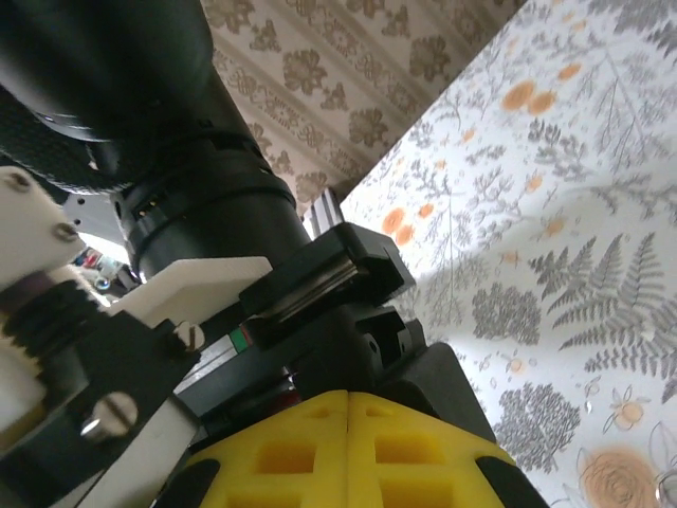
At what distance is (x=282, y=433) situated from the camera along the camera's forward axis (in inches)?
2.83

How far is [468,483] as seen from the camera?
2.27 inches

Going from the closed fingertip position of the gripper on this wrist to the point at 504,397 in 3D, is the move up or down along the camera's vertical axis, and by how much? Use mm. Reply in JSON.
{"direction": "down", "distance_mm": 72}

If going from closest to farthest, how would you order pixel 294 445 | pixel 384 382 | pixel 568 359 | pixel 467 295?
pixel 294 445
pixel 384 382
pixel 568 359
pixel 467 295

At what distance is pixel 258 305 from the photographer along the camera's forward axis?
106 millimetres

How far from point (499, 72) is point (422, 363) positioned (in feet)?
1.66

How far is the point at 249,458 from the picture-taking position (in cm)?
6.5

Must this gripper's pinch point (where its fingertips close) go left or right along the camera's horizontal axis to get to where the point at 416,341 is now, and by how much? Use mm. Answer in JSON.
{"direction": "right", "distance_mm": 23}

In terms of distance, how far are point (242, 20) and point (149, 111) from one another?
0.55 metres

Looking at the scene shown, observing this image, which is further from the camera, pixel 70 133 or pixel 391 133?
pixel 391 133

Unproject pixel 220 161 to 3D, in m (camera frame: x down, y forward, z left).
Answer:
(-0.030, 0.135, 0.039)

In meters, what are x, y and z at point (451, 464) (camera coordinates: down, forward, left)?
(0.032, 0.062, -0.017)

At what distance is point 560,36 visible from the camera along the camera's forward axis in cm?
45.6

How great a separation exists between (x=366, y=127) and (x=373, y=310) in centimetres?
62.1

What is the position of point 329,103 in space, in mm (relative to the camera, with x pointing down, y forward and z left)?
(-240, 657, 19)

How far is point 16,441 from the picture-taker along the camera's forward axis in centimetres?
4.7

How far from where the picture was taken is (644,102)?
13.27 inches

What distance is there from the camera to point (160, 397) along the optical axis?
65 millimetres

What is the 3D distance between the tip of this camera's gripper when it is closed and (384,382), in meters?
0.01

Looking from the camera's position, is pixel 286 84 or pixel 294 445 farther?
pixel 286 84

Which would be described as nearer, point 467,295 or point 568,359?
point 568,359

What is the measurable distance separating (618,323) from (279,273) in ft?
0.87

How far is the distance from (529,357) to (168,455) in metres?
0.30

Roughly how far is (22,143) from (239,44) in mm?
529

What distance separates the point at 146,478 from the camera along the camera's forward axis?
5.8 centimetres

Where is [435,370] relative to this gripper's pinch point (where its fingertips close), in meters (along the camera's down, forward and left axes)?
(-0.004, 0.016, -0.024)

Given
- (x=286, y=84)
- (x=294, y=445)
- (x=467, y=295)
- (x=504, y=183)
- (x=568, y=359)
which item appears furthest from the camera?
(x=286, y=84)
